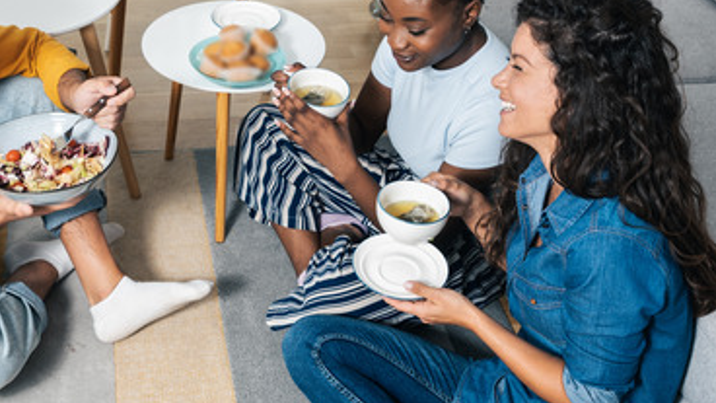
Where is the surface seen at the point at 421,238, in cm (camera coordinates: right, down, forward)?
(10, 6, 155)

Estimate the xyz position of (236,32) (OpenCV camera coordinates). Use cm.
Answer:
(-27, -37, 198)

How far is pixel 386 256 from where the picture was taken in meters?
1.57

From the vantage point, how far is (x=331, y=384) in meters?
1.63

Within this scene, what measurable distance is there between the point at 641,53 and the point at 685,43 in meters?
1.05

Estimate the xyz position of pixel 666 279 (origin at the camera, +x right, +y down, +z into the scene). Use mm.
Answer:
(431, 112, 1343)

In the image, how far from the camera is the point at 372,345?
1.66 meters

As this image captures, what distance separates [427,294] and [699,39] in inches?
45.7

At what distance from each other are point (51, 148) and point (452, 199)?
0.77 m

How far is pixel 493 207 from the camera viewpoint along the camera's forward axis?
1692 mm

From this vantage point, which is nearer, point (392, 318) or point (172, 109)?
point (392, 318)

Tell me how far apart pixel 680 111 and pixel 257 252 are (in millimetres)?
1129

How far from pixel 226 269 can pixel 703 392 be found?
1.08 m

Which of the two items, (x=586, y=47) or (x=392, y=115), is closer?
(x=586, y=47)

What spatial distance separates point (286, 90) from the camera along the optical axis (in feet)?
5.76

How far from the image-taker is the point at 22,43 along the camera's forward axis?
1.94 m

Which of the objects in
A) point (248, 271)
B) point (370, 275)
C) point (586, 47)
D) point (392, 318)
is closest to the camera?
point (586, 47)

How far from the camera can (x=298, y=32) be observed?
2108 millimetres

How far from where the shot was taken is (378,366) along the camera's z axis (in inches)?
65.4

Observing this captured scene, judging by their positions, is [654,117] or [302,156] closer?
[654,117]

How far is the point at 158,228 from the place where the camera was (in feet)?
7.39

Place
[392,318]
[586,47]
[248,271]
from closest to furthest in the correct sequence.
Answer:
[586,47], [392,318], [248,271]

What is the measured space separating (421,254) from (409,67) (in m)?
0.37
